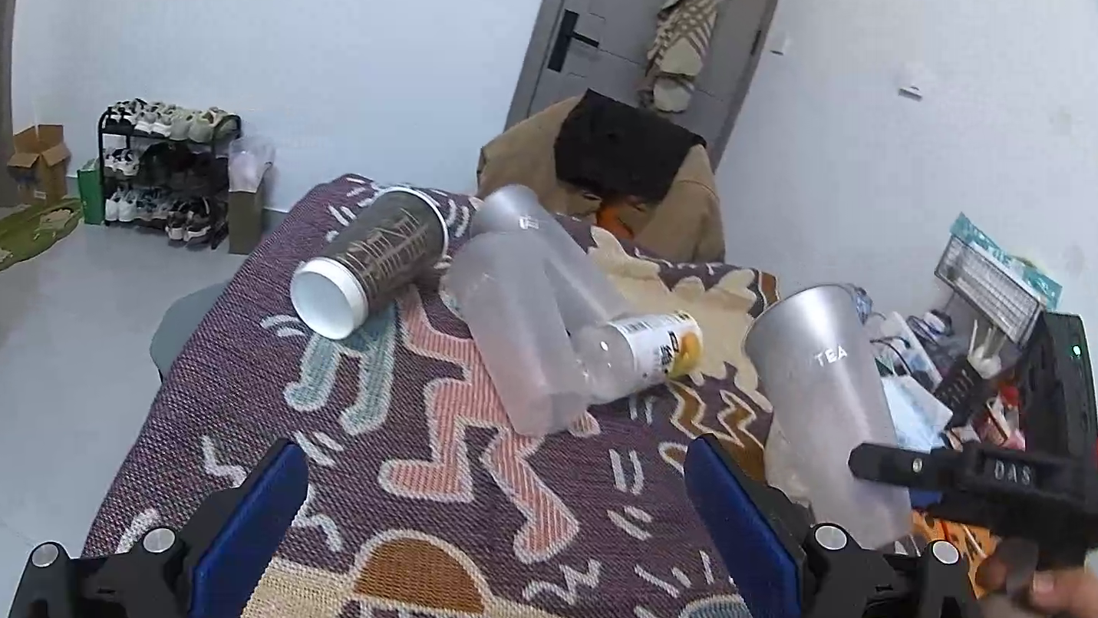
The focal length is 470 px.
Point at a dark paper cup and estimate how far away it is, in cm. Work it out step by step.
Position in the image: (394, 240)
Endpoints: (340, 231), (397, 293)
Apparent span = √((397 − 340)² + (293 − 231)²) = 84 px
Real span ≈ 6.7 cm
Distance from the camera = focal length × real span ÷ apparent span = 470 × 6.7 ÷ 84 = 37.5 cm
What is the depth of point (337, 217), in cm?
47.5
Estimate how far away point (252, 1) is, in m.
1.314
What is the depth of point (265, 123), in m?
1.602
